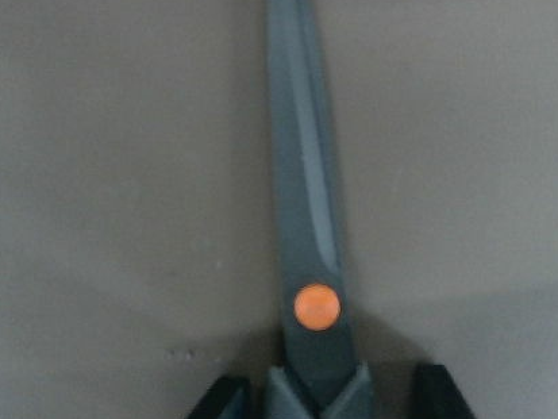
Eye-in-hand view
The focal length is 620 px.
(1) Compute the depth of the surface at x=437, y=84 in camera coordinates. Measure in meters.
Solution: 0.141
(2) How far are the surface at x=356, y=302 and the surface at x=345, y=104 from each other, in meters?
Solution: 0.046
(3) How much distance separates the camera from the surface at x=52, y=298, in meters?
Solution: 0.141
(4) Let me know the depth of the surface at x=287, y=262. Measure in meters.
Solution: 0.142
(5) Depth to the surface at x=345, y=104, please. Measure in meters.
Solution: 0.140
